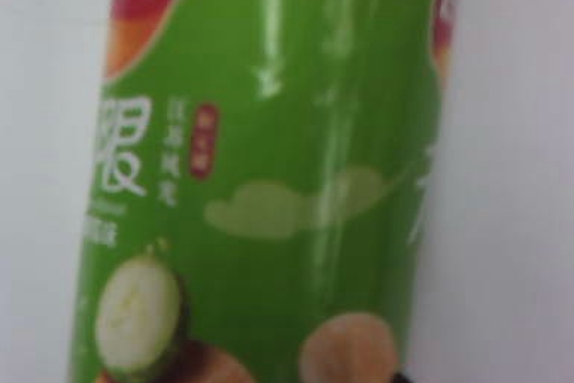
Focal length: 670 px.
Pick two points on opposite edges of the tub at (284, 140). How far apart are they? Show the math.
True size ≈ 6.0 cm
Edges: (100, 108), (435, 141)
Size in the image = √((435 − 100)² + (141 − 108)²) = 337 px
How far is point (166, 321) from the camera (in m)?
0.111
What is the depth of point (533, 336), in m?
0.160
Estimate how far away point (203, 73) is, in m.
0.108
